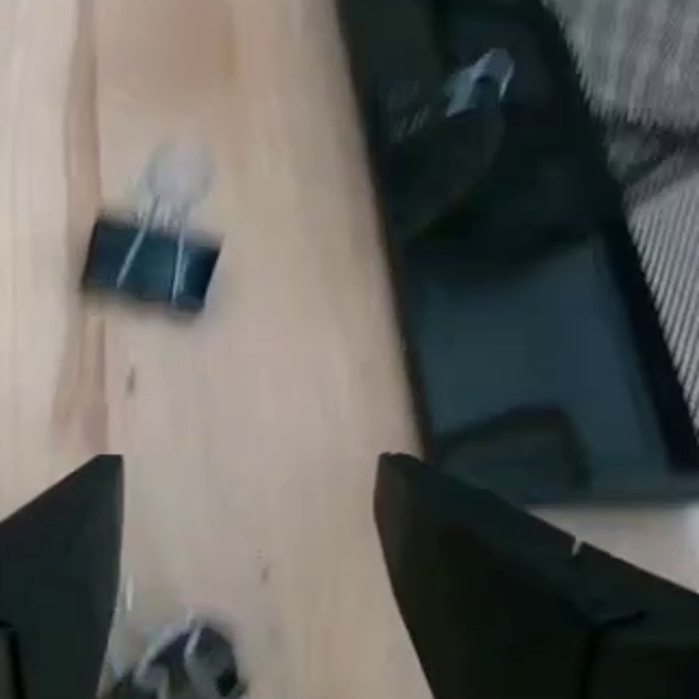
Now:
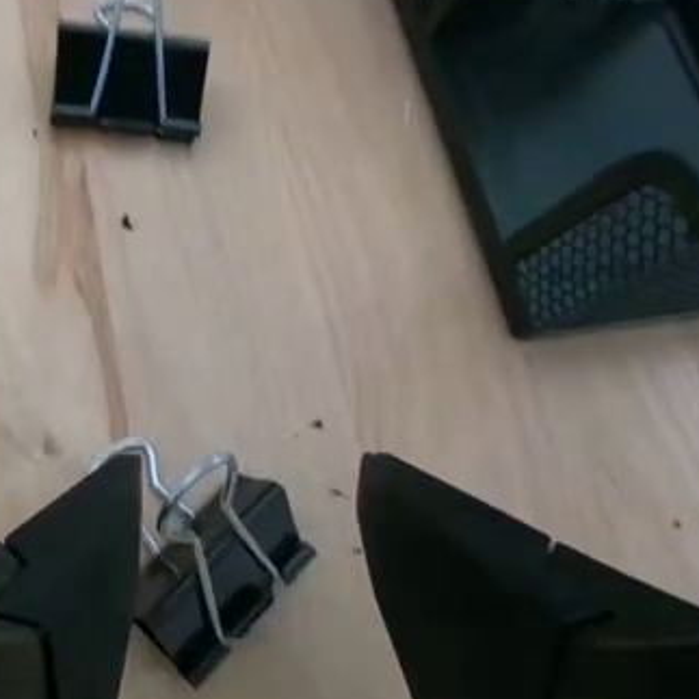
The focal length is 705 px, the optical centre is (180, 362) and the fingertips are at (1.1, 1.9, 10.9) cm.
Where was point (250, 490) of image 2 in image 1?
[206, 638]
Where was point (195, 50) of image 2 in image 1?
[210, 247]
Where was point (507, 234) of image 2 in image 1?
[439, 428]
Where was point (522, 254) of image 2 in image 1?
[449, 444]
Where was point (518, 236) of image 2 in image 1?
[447, 430]
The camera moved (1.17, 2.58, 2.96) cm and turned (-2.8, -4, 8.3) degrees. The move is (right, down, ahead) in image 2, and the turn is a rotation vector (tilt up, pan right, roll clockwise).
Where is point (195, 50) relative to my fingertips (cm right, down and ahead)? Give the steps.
In image 1: (210, 247)
Lens distortion: small
Corrected for the turn = (210, 247) rotated by (2.8, 4, -8.3) degrees = (240, 204)
Parallax in y = 204 - 50 = 154 px
Pixels from centre = 204 - 362 = -158 px
Depth = (focal length · move down - pixels from centre · move ahead) / parallax = (705 · 2.58 - (-158) · 2.96) / 154 = (1818.9 - (-467.68)) / 154 = 2286.58 / 154 = 14.8 cm
Right of the camera = (x - centre x) · depth / focal length = (195 - 180) · 14.8 / 705 = 0.3 cm
Down from the camera = (y - centre y) · depth / focal length = (50 - 362) · 14.8 / 705 = -6.5 cm
From the fingertips = (right, down, depth) - fingertips = (0.3, -6.5, 14.8) - (1.1, 1.9, 10.9) = (-0.8, -8.4, 3.9) cm
If I closed now, would that point be between the fingertips? no
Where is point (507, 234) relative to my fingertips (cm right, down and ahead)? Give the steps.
In image 1: (439, 428)
Lens distortion: small
Corrected for the turn = (439, 428) rotated by (2.8, 4, -8.3) degrees = (500, 352)
Parallax in y = 352 - 234 = 118 px
Pixels from centre = 352 - 362 = -10 px
Depth = (focal length · move down - pixels from centre · move ahead) / parallax = (705 · 2.58 - (-10) · 2.96) / 118 = (1818.9 - (-29.6)) / 118 = 1848.5 / 118 = 15.7 cm
Right of the camera = (x - centre x) · depth / focal length = (507 - 180) · 15.7 / 705 = 7.3 cm
Down from the camera = (y - centre y) · depth / focal length = (234 - 362) · 15.7 / 705 = -2.9 cm
From the fingertips = (right, down, depth) - fingertips = (7.3, -2.9, 15.7) - (1.1, 1.9, 10.9) = (6.2, -4.8, 4.8) cm
If I closed now, would that point be between the fingertips? no
